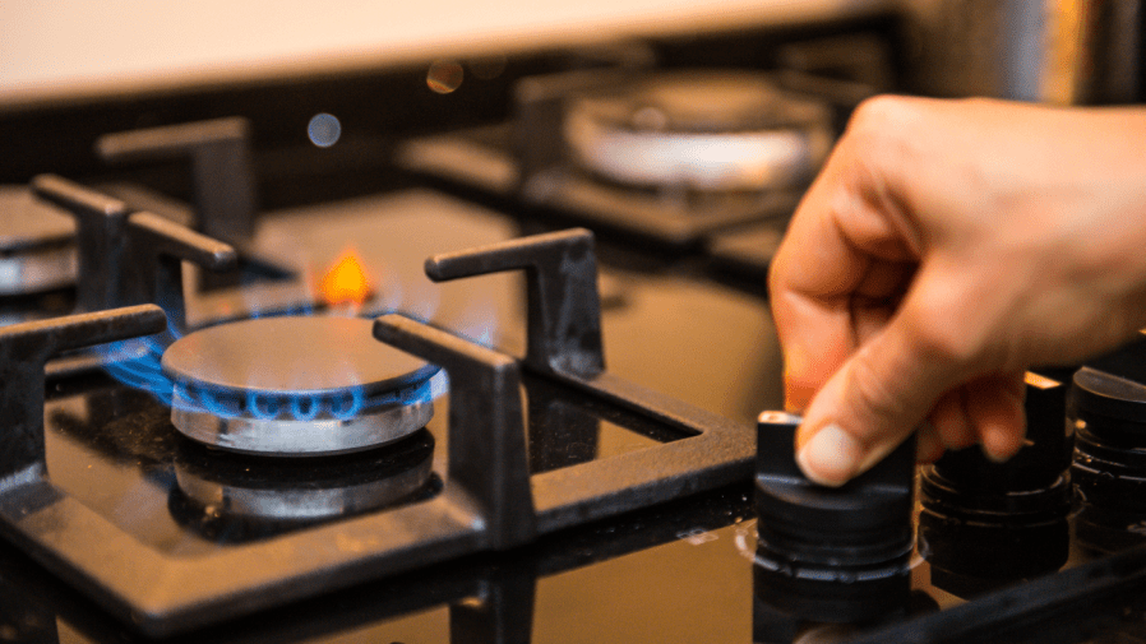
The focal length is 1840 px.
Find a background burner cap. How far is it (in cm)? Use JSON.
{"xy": [699, 131], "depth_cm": 72.4}
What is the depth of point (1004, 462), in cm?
43.2
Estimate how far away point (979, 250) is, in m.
0.372
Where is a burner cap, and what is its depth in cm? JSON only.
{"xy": [295, 387], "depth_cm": 43.1}
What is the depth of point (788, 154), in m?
0.732
